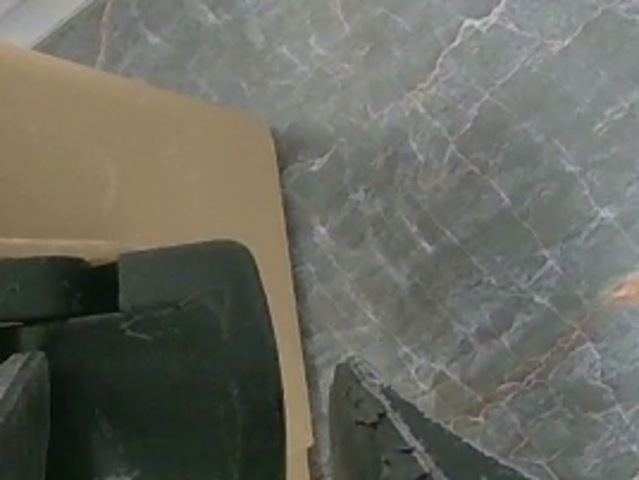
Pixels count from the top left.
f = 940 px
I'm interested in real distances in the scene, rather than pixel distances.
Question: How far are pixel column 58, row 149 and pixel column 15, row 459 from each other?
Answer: roughly 10.1 cm

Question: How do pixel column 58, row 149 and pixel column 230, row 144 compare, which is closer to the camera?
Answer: pixel column 58, row 149

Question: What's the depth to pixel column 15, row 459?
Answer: roughly 12.0 cm

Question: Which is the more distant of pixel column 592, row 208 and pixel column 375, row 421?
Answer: pixel column 592, row 208

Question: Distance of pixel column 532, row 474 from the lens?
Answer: roughly 26.7 cm

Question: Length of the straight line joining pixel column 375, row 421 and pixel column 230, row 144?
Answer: roughly 17.3 cm

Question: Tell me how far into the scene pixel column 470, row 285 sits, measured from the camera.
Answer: roughly 27.7 cm

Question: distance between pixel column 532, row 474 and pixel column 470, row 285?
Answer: roughly 5.5 cm

